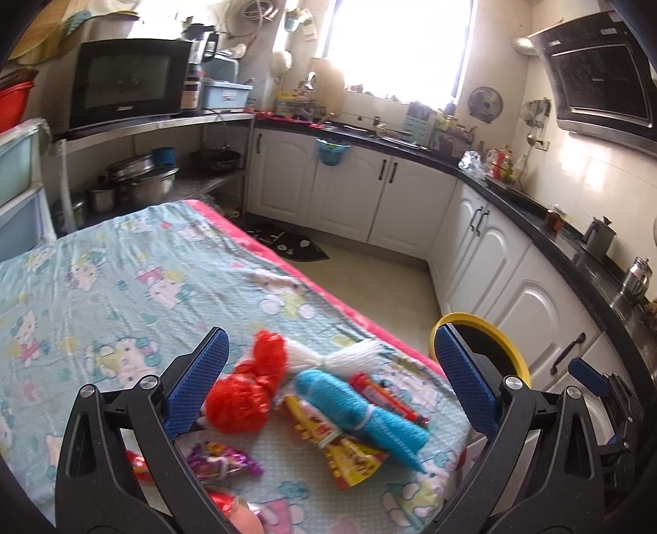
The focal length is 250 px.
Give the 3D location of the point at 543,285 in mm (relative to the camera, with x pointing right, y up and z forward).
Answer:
(582, -64, 496)

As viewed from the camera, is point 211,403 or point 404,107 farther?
point 404,107

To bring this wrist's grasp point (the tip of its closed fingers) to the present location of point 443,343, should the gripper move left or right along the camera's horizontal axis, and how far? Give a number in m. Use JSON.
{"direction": "right", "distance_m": 0.051}

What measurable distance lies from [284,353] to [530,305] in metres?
0.674

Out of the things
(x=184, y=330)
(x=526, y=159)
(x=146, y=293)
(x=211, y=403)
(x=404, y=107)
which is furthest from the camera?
(x=404, y=107)

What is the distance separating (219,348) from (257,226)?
1.621 meters

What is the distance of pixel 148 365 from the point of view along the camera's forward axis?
231mm

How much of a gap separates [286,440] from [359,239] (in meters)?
1.471

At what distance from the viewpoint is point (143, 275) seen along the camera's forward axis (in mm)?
346

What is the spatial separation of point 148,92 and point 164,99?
0.066m

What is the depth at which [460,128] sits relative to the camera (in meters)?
1.490

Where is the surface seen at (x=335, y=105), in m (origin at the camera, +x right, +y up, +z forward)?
(0.055, 1.172, 1.651)

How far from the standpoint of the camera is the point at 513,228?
0.696 meters

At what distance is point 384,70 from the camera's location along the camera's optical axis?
1513 mm

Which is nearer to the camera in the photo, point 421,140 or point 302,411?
point 302,411

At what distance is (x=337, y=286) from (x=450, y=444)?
1.154 metres

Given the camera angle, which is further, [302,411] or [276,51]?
[276,51]

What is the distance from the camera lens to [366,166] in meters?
1.362

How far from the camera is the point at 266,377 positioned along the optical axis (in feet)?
0.761

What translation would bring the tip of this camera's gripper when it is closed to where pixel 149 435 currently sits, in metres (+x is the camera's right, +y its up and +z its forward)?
(-0.048, -0.012, -0.088)

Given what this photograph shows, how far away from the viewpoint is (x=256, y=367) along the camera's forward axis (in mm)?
238

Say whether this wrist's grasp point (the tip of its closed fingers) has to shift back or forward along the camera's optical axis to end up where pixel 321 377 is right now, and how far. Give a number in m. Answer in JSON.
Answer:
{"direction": "forward", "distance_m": 0.115}

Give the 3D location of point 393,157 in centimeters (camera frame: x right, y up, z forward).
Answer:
(36.6, 58.1, 130.8)

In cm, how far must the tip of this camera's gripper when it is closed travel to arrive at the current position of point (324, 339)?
22.5

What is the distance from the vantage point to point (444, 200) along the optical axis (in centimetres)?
136.6

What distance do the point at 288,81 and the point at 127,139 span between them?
4.245ft

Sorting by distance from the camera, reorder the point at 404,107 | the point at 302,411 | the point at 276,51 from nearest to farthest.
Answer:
1. the point at 302,411
2. the point at 276,51
3. the point at 404,107
